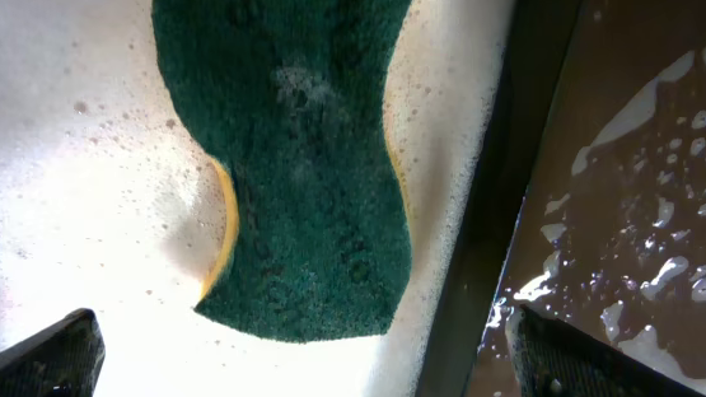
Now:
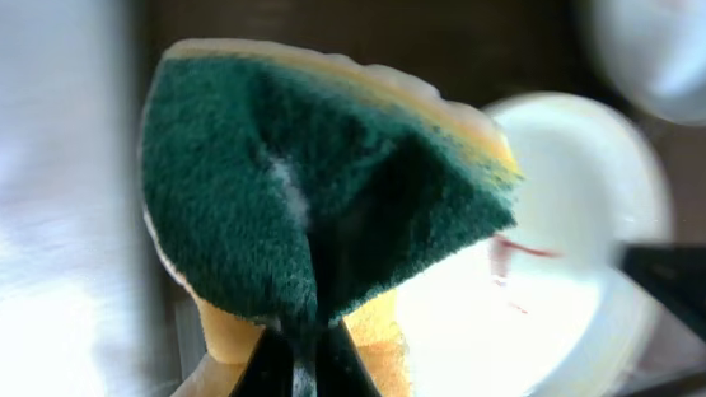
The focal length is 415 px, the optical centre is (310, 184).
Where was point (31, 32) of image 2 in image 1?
out of view
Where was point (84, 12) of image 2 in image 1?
out of view
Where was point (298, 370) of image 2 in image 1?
on the gripper
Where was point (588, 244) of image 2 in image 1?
out of view
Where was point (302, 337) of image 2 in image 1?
on the gripper
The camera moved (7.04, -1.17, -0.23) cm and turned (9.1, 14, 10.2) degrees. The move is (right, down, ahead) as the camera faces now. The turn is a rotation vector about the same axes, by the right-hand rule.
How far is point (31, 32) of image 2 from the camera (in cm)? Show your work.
In image 1: out of view, so can't triangulate
Depth ≈ 13.2 cm
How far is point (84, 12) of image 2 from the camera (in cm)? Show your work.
In image 1: out of view, so can't triangulate
Depth ≈ 13.6 cm
